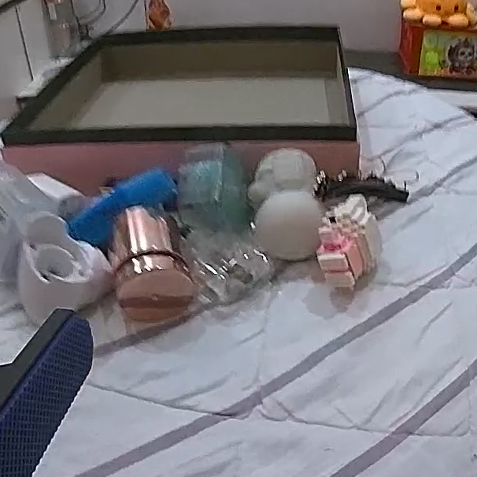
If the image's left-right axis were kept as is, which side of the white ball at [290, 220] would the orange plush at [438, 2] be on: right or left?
Right

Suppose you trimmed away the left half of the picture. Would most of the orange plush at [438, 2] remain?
Yes

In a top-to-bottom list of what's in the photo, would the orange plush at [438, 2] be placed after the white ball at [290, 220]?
No

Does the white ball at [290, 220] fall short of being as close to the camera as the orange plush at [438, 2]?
No

